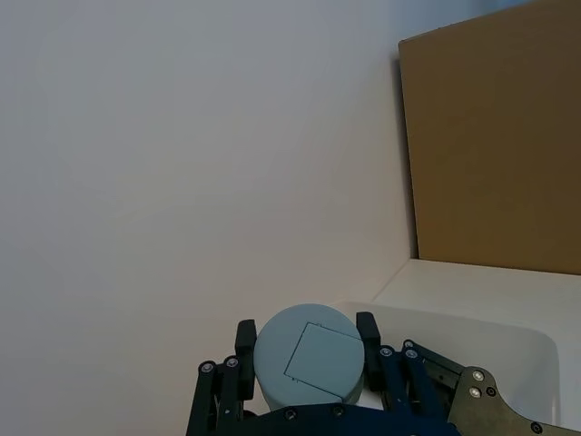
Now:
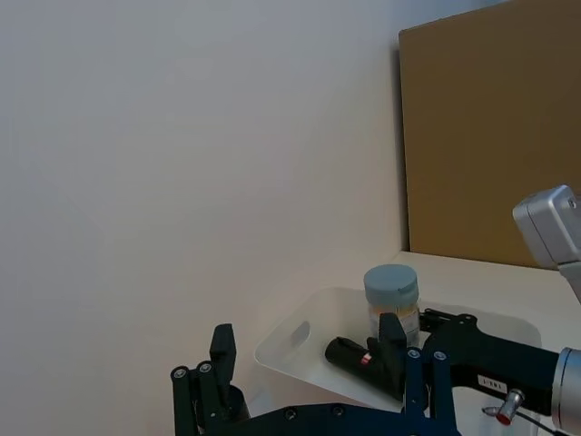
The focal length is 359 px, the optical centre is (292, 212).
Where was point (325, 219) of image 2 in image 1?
[333, 232]
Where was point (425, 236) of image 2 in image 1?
[434, 244]
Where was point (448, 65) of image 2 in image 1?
[450, 73]
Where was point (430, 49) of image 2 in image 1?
[431, 58]
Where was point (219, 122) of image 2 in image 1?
[225, 144]
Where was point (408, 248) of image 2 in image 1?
[416, 255]
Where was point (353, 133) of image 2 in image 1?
[357, 144]
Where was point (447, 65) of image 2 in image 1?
[448, 73]
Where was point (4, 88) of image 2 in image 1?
[16, 128]
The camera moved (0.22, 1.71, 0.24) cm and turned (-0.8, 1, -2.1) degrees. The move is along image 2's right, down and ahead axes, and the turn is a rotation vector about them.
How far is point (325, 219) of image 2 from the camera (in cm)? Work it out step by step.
In image 1: (333, 232)
Lens distortion: small
With the camera's turn undone = (333, 232) rotated by (0.8, -1, 2.1) degrees = (326, 228)
Disparity in y = 228 - 219 = 9 px, too small to triangulate
Estimated depth ≈ 64.8 cm
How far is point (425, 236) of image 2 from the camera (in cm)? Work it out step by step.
In image 1: (434, 244)
Lens distortion: small
With the camera's turn undone = (434, 244) rotated by (0.8, -1, 2.1) degrees = (425, 244)
Disparity in y = 244 - 236 = 8 px, too small to triangulate
Estimated depth ≈ 87.7 cm
